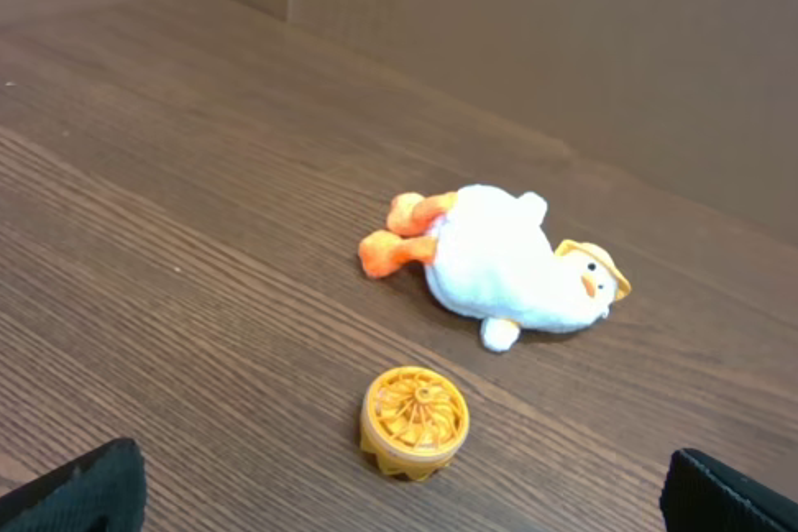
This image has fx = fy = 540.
What would you say the width of the yellow round toy is?

Around 5 cm

Of the two, the yellow round toy and the white plush duck, which is closest to the camera?

The yellow round toy

If I drew a straight line from the white plush duck at x=516, y=284 to the yellow round toy at x=414, y=408, how long would it be?

Around 10 cm

